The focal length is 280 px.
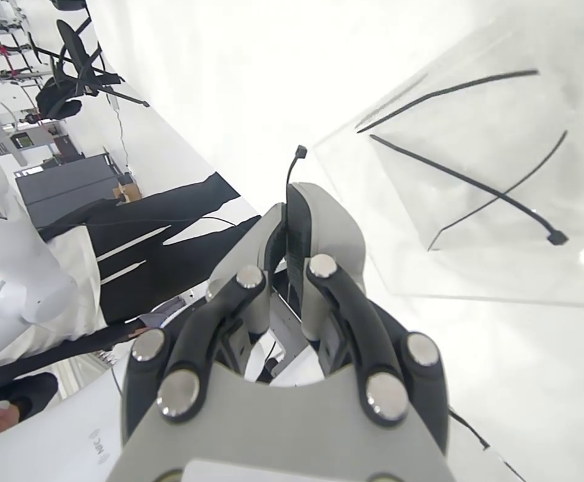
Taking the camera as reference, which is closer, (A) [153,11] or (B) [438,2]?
(B) [438,2]

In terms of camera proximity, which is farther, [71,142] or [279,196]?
[71,142]

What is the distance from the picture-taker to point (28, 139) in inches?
160.09

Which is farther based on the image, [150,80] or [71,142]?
[71,142]

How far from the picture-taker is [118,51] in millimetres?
401

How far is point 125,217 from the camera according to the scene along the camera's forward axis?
83.0cm

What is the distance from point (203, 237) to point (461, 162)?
97.7cm

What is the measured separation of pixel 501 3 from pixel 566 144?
0.06 m

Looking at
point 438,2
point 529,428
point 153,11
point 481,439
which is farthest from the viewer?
point 153,11

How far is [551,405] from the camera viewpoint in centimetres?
16.8

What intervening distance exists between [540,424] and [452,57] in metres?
0.21

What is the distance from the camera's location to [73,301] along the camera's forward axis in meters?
0.67

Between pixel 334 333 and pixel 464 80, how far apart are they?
11.9 centimetres

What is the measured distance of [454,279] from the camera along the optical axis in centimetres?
17.0

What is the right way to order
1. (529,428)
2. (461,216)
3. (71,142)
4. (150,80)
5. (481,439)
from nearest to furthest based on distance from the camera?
(461,216), (529,428), (481,439), (150,80), (71,142)

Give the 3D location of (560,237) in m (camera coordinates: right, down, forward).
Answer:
(0.114, -0.003, 0.120)

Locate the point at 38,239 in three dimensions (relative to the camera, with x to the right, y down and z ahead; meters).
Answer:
(-0.455, -0.007, 0.482)

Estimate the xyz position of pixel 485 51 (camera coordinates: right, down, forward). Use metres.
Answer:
(0.078, -0.077, 0.102)

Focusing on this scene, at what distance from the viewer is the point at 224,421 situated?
0.193 ft

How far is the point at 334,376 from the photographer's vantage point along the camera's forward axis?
0.07 m

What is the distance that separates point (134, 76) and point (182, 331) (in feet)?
1.62

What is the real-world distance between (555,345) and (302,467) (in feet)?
0.52

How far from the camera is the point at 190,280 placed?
94.3 cm
